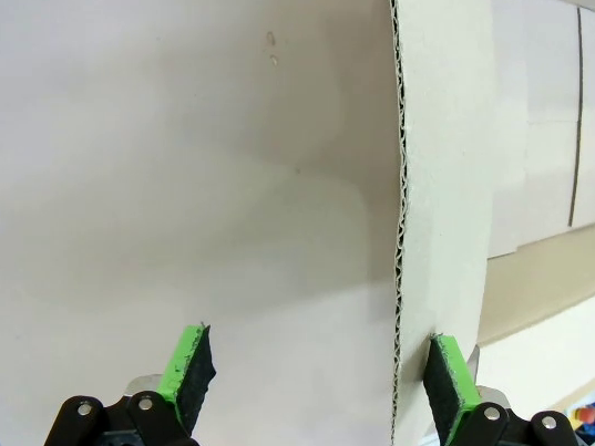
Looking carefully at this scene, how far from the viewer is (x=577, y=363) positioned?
27.5 centimetres

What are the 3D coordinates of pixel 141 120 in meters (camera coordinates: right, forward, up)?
(-0.100, 0.240, 0.067)

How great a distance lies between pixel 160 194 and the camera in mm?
258

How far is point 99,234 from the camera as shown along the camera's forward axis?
10.03 inches

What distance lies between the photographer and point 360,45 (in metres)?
0.26

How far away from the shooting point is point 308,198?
0.942 feet

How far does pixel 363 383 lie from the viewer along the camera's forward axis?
35.9 centimetres

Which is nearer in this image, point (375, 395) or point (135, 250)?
point (135, 250)

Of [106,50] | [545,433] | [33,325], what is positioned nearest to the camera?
[545,433]

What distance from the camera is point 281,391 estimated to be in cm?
33.6

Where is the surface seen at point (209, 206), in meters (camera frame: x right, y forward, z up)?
(-0.060, 0.270, 0.012)

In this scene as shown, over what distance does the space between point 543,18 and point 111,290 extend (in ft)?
1.42

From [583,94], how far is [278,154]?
1.048 ft

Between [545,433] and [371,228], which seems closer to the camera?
[545,433]

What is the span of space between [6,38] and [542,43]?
0.43 meters

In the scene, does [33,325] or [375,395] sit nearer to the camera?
[33,325]

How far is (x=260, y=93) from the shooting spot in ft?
0.84

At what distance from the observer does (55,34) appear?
0.21 metres

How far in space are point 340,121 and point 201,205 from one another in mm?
113

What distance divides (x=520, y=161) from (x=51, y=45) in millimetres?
379

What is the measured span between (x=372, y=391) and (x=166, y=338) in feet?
0.67

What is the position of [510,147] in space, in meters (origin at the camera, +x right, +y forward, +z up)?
(0.185, 0.314, 0.067)

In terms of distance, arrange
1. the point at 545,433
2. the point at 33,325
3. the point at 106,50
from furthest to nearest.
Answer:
the point at 33,325 > the point at 106,50 > the point at 545,433
